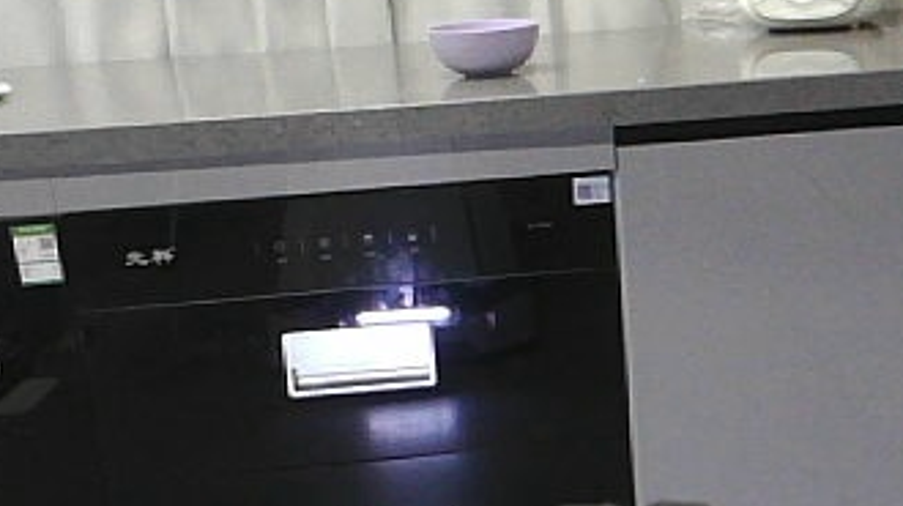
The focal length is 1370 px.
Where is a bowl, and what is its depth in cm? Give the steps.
Position in the image: (482, 47)
Opposite edges: (433, 47), (532, 47)
Apparent size = 532 - 433 = 99 px
True size ~ 11.2 cm
Depth = focal length * true size / apparent size = 1370 * 11.2 / 99 = 155.0 cm
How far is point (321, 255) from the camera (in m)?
1.475
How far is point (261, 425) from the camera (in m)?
1.524
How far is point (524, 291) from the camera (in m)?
1.506
